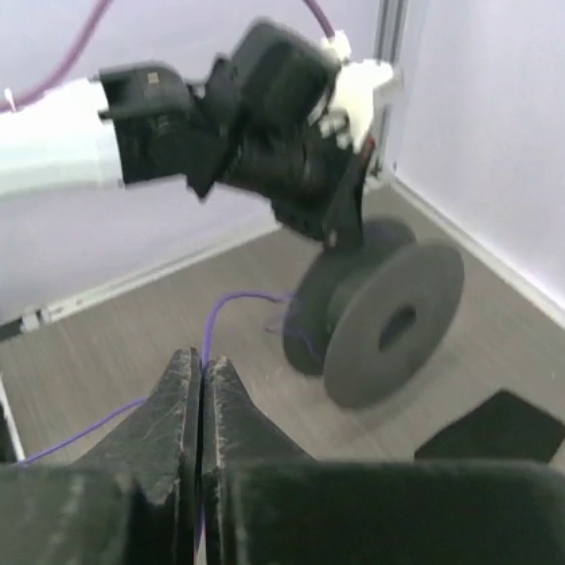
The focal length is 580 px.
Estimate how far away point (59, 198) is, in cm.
84.3
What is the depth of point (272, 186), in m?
0.462
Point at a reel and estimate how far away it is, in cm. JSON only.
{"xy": [374, 303], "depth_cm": 53.3}
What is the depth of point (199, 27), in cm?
76.8
